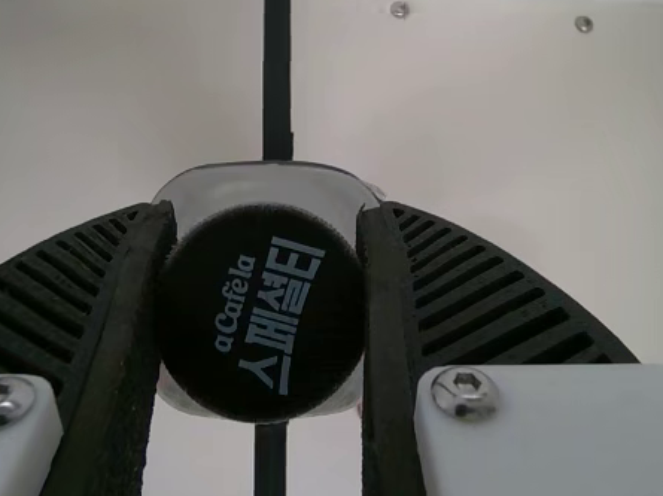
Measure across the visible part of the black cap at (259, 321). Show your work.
Real size ≈ 3.6 cm
Endpoints: (259, 206), (259, 422)
Apparent size = 422 - 206 = 216 px
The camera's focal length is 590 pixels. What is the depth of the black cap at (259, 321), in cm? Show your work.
Distance from the camera = focal length * real size / apparent size = 590 * 3.6 / 216 = 9.8 cm
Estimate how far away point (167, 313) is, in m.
0.099
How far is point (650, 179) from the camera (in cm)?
41.2
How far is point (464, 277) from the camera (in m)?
0.092
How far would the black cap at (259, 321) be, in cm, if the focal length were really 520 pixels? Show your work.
Distance from the camera = focal length * real size / apparent size = 520 * 3.6 / 216 = 8.7 cm
